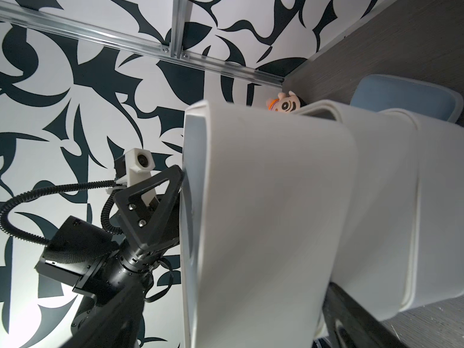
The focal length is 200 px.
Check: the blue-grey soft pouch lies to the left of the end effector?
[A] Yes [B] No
B
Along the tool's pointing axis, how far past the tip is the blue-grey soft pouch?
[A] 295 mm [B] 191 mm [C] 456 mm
A
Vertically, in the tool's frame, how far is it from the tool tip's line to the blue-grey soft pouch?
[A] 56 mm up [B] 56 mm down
A
